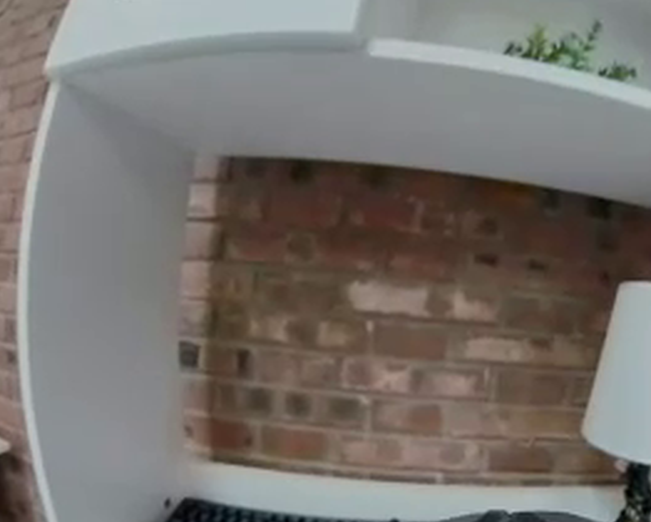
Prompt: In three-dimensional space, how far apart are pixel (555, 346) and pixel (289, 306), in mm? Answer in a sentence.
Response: Taking depth into account, pixel (555, 346) and pixel (289, 306) are 403 millimeters apart.

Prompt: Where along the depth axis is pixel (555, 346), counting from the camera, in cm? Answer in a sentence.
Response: The z-distance from the camera to pixel (555, 346) is 46.7 centimeters.

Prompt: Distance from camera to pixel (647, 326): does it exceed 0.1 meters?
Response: yes

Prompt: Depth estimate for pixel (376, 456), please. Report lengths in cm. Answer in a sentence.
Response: Seen from the camera, pixel (376, 456) lies at a depth of 53.6 centimeters.

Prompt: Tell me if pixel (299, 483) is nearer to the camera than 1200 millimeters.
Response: yes

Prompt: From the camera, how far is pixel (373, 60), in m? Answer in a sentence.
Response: Pixel (373, 60) lies at roughly 0.266 meters from the camera.

